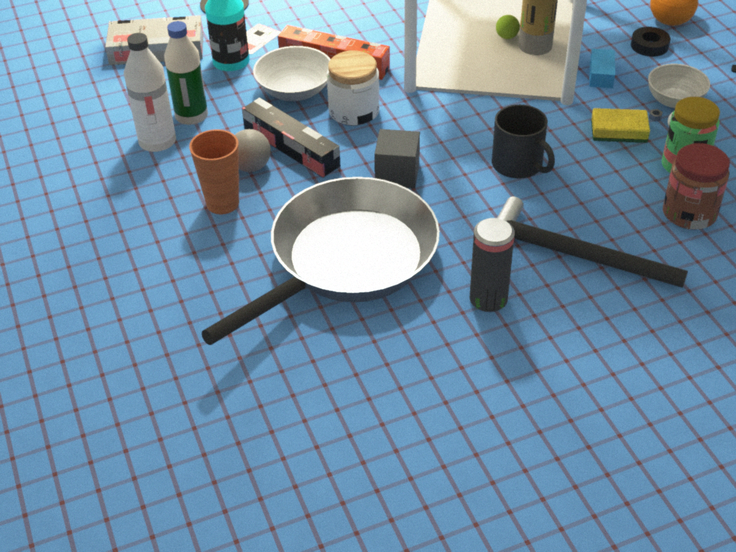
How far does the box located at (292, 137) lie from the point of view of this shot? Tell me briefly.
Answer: It's roughly 171 cm from the lens.
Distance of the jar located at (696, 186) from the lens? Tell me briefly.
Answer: That's 155 cm.
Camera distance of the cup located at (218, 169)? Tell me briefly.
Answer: Roughly 158 cm.
